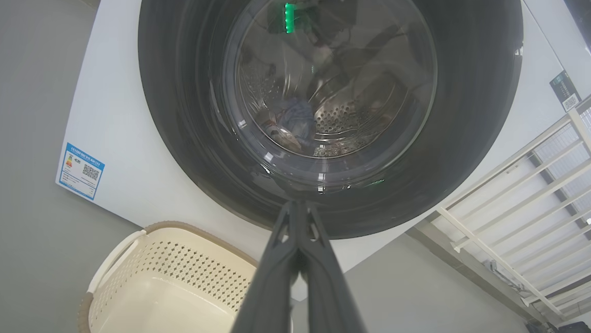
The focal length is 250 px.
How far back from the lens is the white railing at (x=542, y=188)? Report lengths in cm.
Roughly 136.6 centimetres
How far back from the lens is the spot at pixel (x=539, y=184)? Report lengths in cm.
Roughly 135.9 centimetres
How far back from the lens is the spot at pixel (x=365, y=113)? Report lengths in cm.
Roughly 39.0 centimetres
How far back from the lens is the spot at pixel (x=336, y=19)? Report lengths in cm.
Roughly 32.3 centimetres
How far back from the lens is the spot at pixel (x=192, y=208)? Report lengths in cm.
Roughly 47.6 centimetres
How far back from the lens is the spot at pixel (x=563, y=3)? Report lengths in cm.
Roughly 27.8 centimetres
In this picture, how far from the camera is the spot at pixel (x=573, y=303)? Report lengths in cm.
Roughly 165.8 centimetres
